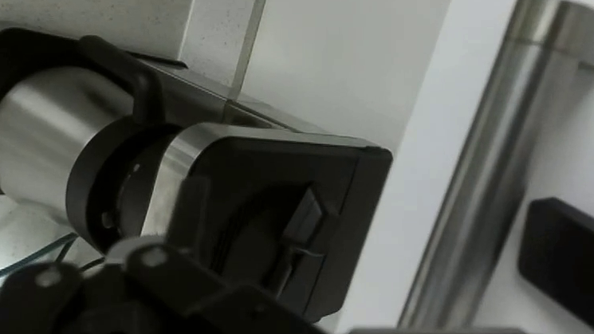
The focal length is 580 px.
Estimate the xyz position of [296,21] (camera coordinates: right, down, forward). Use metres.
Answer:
(-0.001, -0.168, 0.666)

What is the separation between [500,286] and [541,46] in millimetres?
66

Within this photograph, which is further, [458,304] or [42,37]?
[42,37]

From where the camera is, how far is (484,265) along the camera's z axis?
148mm

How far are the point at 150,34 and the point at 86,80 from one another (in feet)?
0.582

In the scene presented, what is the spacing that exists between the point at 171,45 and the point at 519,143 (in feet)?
2.140

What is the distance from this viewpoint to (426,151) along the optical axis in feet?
0.577

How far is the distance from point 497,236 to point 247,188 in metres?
0.272

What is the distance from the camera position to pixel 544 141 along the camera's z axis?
0.145 meters

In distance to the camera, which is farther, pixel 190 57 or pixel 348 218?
pixel 190 57

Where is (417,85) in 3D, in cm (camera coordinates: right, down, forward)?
(11.8, -8.1, 58.4)

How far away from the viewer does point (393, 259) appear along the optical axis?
0.180m

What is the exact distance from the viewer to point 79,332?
106mm

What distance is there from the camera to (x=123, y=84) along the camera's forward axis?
0.570 metres

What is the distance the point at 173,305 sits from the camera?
9.9 cm

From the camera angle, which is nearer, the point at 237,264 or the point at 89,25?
the point at 237,264

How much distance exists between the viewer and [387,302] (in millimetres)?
180
